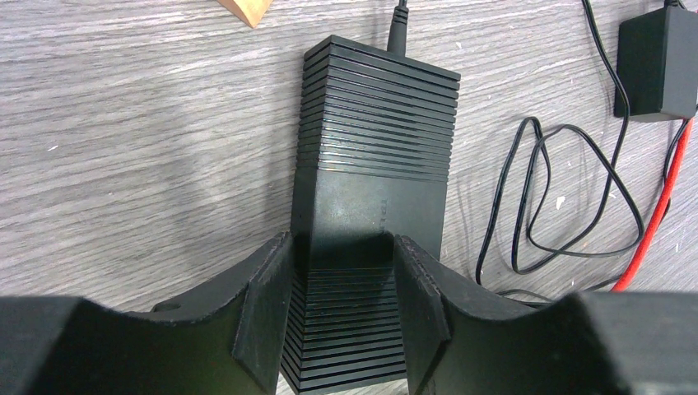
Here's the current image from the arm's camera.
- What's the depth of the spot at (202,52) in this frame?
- 135 millimeters, roughly.
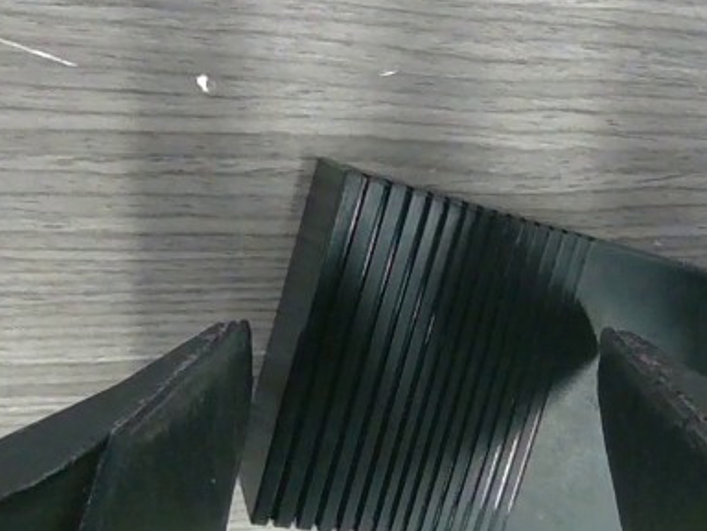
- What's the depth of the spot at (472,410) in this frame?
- 152 millimeters, roughly.
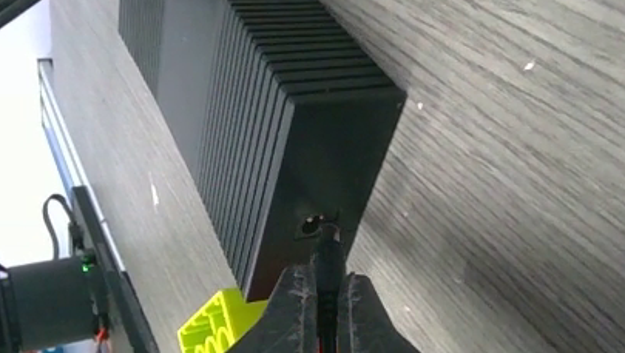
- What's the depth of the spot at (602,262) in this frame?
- 106 millimeters, roughly.
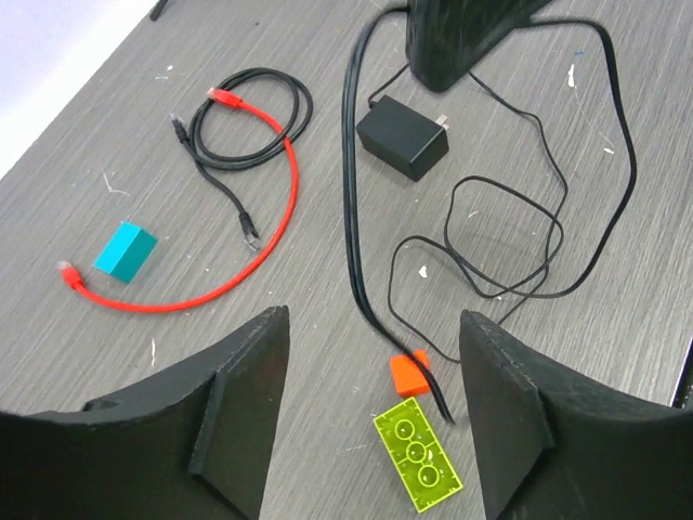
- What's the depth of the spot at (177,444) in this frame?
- 71 millimeters, roughly.
